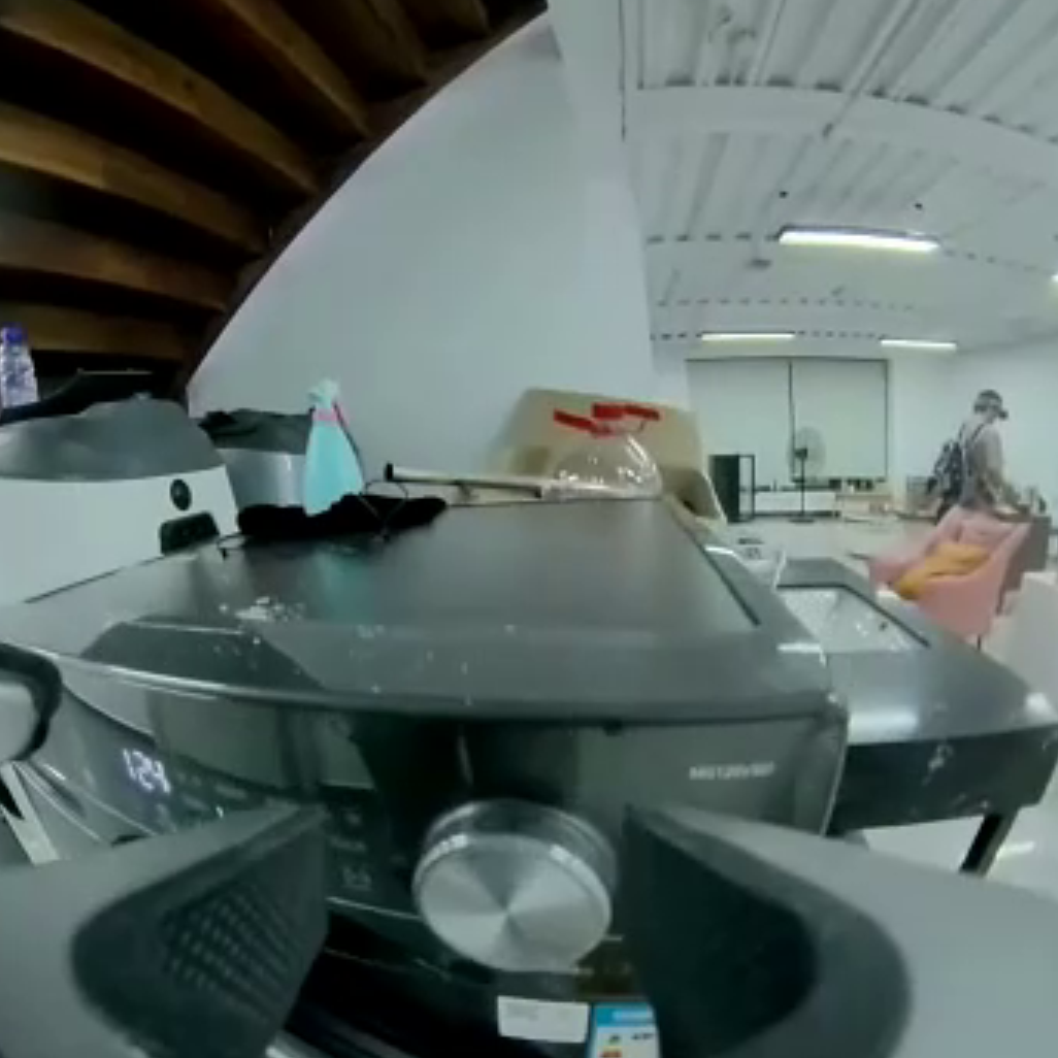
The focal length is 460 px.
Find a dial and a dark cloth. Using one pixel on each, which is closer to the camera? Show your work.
Dial: at (511, 883), depth ≈ 12.4 cm
Dark cloth: at (360, 515), depth ≈ 51.2 cm
Comparison: 12.4 < 51.2
Answer: dial
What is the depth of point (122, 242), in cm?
106.3
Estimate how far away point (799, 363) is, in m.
5.11
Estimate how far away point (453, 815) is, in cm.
14.0
